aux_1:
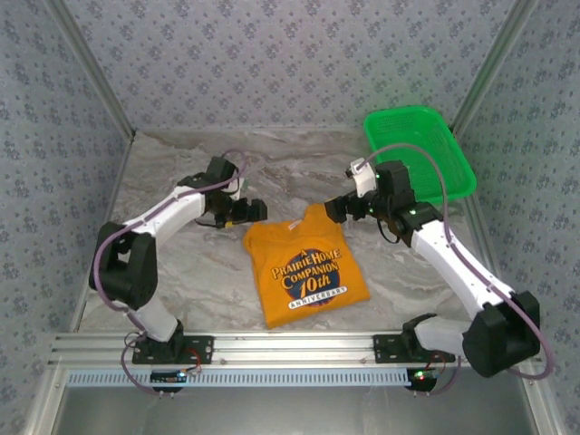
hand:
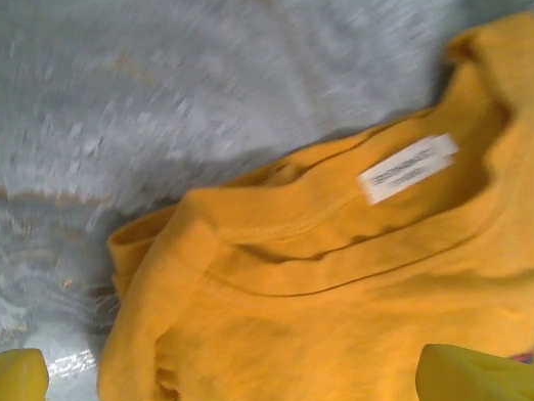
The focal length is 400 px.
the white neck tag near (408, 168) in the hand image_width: 1.7 cm
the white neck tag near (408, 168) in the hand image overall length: 4.7 cm
